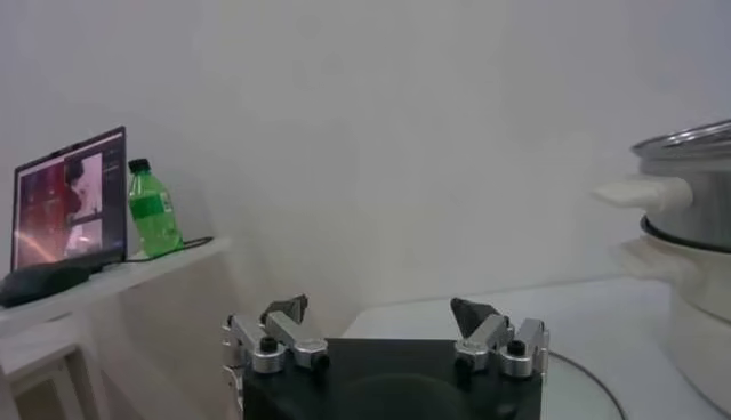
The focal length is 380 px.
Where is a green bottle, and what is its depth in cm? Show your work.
Position in the image: (152, 210)
Opposite edges: (130, 212), (170, 200)
Span in pixels = √((170 − 130)² + (212 − 200)²) = 42 px
Physical span ≈ 6.6 cm
Depth = focal length × physical span ÷ span in pixels = 380 × 6.6 ÷ 42 = 59.7 cm
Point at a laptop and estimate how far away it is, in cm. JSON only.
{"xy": [69, 199], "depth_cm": 77.0}
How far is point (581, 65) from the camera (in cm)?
55.8
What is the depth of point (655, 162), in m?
0.297
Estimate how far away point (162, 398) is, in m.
1.038
